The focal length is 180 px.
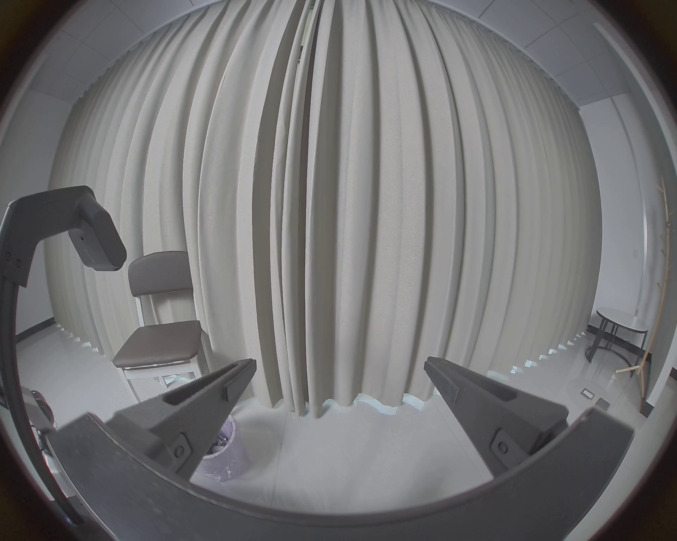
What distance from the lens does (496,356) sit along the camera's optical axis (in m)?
0.80

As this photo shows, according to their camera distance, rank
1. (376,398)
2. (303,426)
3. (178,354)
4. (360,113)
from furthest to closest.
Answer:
(376,398) → (303,426) → (360,113) → (178,354)

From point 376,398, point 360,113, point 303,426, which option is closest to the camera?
point 360,113

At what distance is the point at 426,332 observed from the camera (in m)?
0.76

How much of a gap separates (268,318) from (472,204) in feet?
3.37

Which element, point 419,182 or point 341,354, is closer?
point 419,182

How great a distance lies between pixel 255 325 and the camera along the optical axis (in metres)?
0.69

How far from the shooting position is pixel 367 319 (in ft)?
2.58

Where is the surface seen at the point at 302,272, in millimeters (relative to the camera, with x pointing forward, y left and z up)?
(686, 137, -9)

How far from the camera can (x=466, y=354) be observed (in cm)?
78.9

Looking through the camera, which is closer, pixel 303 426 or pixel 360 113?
pixel 360 113

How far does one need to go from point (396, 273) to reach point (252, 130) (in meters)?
0.82

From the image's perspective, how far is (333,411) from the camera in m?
0.81

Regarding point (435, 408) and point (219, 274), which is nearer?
point (219, 274)

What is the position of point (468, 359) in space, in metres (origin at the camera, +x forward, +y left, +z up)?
(0.803, -0.711, -0.488)

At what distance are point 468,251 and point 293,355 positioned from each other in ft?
2.90

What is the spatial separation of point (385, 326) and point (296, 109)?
0.95m

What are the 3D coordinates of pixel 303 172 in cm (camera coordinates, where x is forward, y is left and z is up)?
(63.0, 13.2, 37.0)

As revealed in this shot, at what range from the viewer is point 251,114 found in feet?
1.89

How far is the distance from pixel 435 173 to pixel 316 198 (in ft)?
1.67

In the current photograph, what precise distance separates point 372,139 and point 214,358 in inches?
45.87

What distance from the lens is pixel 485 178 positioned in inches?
25.09

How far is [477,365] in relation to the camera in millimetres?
822
